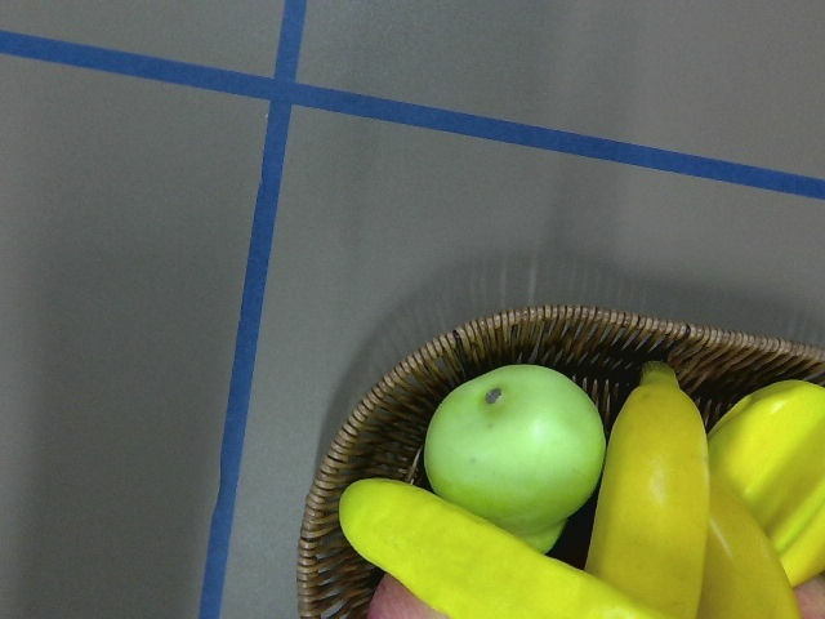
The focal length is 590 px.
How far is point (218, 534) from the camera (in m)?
0.293
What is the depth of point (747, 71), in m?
0.297
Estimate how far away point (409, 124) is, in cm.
28.5
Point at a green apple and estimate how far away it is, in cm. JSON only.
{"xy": [516, 445], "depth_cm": 23.1}
